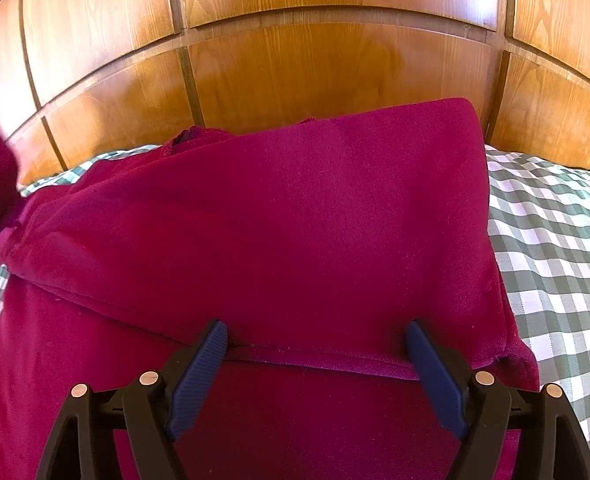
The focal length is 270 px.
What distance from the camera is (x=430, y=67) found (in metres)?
0.238

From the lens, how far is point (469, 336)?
0.092m

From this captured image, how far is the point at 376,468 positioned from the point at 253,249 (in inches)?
4.51

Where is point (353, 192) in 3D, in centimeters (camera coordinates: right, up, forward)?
(2.9, 2.4, 13.3)

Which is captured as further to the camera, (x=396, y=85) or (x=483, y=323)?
(x=396, y=85)

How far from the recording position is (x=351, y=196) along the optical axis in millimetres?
133

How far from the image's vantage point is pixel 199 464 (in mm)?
79

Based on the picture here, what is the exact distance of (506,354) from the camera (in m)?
0.083

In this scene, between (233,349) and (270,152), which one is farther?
(270,152)

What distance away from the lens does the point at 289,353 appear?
0.351ft

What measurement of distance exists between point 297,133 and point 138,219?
0.114 m

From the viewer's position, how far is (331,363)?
10.2 cm

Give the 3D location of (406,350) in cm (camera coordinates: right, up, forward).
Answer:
(4.6, -4.6, 9.9)

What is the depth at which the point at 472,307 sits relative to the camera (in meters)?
0.098

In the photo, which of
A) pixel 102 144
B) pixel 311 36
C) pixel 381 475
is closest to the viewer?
pixel 381 475

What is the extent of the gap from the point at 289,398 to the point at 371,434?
0.118ft

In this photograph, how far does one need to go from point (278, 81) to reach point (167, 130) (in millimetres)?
187

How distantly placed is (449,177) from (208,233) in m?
0.132

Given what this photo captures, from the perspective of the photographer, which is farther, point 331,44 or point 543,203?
point 331,44

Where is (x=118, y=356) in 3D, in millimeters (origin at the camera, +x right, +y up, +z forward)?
(-98, -61, 116)

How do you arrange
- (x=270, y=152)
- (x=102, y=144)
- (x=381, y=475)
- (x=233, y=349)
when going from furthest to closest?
(x=102, y=144) → (x=270, y=152) → (x=233, y=349) → (x=381, y=475)

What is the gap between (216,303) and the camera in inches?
5.02

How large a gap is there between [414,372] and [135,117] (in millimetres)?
463
